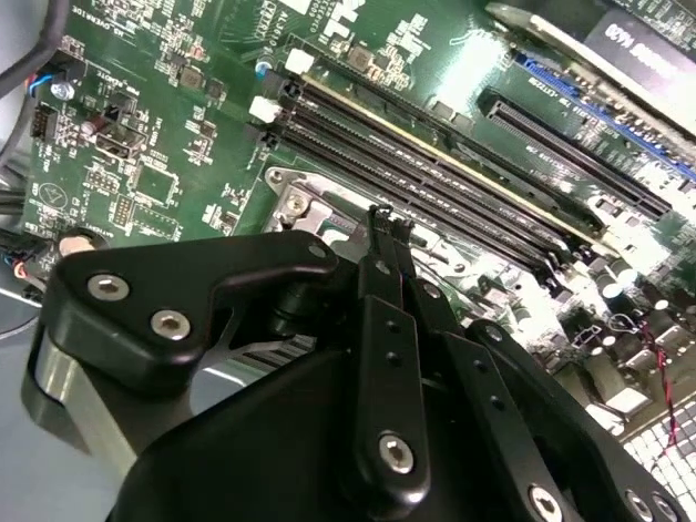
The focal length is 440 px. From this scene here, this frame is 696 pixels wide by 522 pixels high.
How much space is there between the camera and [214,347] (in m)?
0.094

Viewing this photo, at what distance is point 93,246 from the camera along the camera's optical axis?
201 mm

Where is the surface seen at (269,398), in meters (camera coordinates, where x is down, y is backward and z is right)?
(0.023, -0.074, -0.013)

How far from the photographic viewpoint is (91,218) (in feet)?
0.657

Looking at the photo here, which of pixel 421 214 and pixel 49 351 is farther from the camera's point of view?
pixel 421 214

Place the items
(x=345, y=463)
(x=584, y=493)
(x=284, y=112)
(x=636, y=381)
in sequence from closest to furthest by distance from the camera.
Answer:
(x=345, y=463) → (x=584, y=493) → (x=284, y=112) → (x=636, y=381)

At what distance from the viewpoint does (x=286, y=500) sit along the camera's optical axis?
0.059 m

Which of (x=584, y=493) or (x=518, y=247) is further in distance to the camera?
(x=518, y=247)

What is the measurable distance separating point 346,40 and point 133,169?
0.340ft

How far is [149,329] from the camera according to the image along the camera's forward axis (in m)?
0.069

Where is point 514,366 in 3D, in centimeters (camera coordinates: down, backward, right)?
(2.6, -10.9, 4.1)

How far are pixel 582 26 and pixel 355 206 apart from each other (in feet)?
0.367

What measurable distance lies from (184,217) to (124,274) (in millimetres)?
127

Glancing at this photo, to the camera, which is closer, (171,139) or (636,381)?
(171,139)

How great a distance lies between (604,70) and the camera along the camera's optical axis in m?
0.094

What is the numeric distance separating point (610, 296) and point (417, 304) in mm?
133

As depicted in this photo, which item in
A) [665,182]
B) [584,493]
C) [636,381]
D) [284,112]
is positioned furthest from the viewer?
[636,381]

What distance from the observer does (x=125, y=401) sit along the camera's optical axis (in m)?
0.068

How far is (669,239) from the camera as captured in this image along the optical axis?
7.70 inches

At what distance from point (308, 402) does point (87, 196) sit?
16.9 centimetres

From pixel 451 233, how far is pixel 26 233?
198 mm

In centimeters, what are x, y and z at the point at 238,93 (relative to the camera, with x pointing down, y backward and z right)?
(-6.4, -16.7, -4.2)

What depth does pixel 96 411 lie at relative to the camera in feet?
0.223
